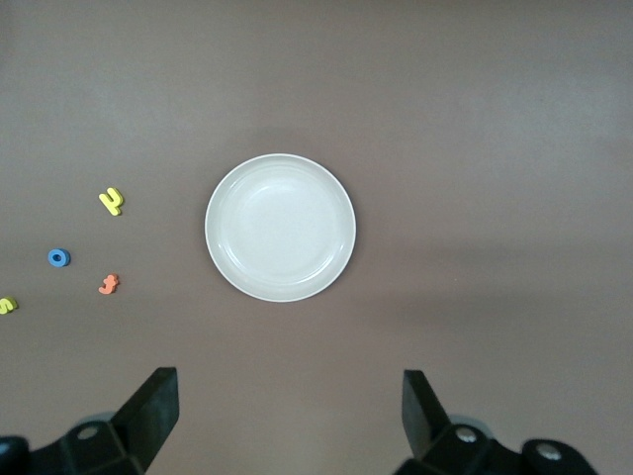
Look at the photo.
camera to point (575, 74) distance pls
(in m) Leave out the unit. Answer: 0.497
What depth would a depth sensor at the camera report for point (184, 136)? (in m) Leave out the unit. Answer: 0.506
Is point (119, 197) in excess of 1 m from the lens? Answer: no
